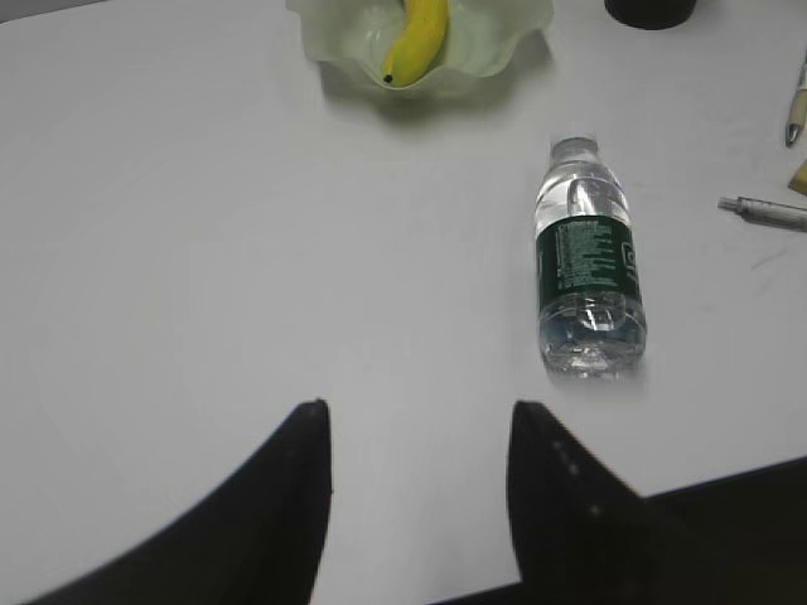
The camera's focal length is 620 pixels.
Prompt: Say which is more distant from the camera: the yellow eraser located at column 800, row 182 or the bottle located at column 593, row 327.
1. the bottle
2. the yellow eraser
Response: 2

